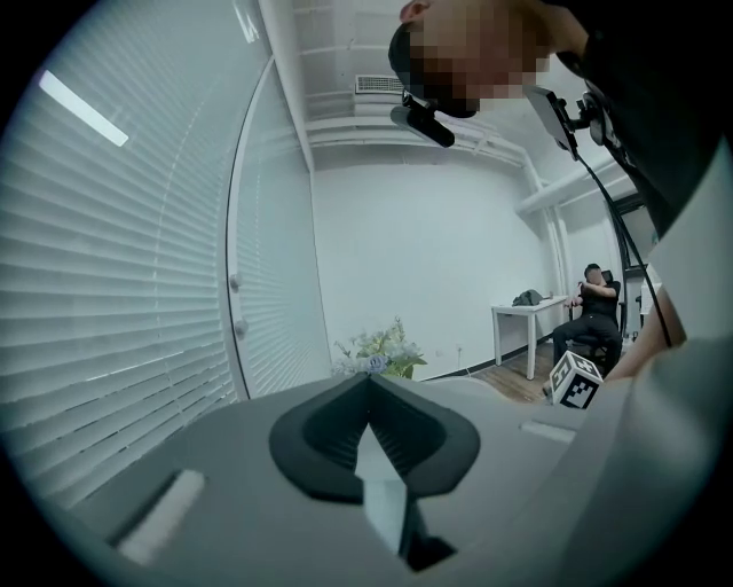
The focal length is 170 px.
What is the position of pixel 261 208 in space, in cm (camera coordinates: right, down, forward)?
(-36.5, -29.4, 52.0)

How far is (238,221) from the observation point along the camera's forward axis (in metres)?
0.38

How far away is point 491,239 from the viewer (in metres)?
1.90

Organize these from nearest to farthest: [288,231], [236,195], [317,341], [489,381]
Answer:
1. [236,195]
2. [288,231]
3. [317,341]
4. [489,381]

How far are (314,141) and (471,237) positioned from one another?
2065 millimetres

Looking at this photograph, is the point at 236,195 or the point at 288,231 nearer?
the point at 236,195

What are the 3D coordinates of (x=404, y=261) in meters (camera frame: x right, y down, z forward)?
(0.408, -0.306, 1.747)

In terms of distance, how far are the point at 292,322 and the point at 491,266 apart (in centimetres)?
228.4

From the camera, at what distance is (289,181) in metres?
0.84

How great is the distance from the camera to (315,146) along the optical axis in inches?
57.61

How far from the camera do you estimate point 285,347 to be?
23.60 inches

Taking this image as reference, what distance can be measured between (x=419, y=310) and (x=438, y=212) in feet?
3.78

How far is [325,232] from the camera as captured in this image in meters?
1.65

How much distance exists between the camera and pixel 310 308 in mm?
1076

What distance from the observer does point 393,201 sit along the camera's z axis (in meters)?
1.77

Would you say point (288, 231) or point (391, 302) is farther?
point (391, 302)

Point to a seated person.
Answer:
[590,304]

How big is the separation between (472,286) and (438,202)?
1.07 m
